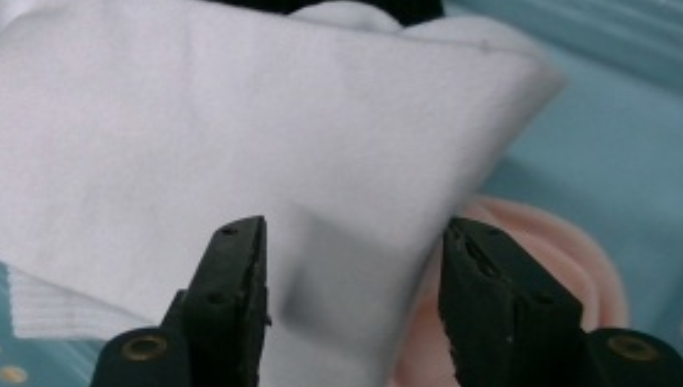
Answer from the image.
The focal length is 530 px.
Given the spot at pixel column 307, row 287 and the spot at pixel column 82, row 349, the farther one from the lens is the spot at pixel column 82, row 349.
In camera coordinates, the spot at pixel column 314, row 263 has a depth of twelve centimetres.
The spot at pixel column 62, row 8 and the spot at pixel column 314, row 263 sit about nine centimetres from each other.
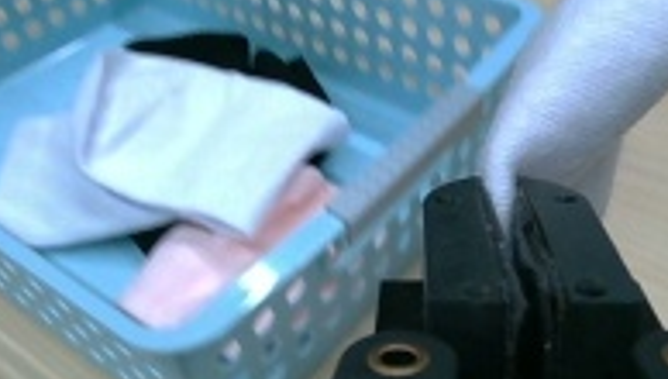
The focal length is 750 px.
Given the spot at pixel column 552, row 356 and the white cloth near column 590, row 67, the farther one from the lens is the white cloth near column 590, row 67.
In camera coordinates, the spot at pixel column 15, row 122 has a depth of forty-two centimetres.
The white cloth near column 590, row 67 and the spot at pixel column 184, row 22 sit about thirty-nine centimetres from each other.
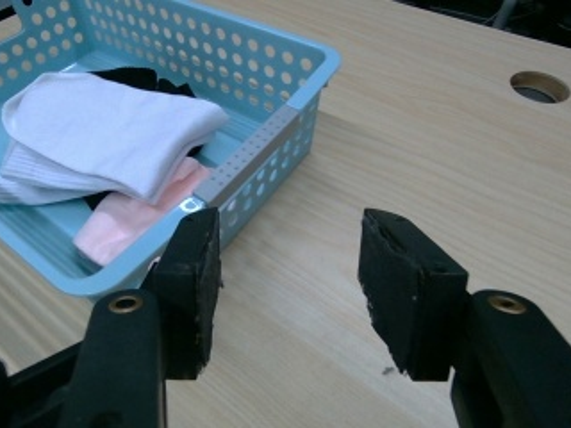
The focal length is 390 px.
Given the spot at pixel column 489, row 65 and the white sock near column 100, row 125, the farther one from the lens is the spot at pixel column 489, row 65.
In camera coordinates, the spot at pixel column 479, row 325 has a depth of seven centimetres.
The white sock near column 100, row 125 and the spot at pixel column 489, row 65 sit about thirty-six centimetres from each other.
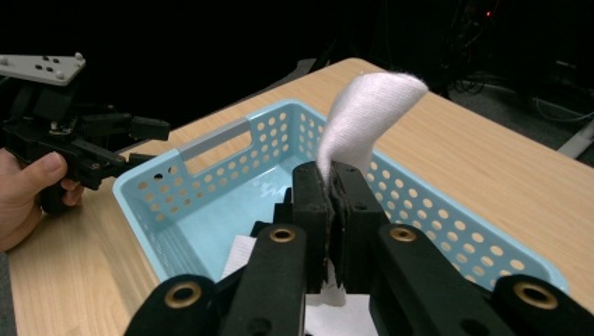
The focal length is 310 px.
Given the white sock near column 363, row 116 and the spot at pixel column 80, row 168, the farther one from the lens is the spot at pixel column 80, row 168.
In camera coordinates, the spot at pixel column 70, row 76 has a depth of twenty-five centimetres.
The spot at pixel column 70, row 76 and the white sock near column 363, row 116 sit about twenty-six centimetres from each other.
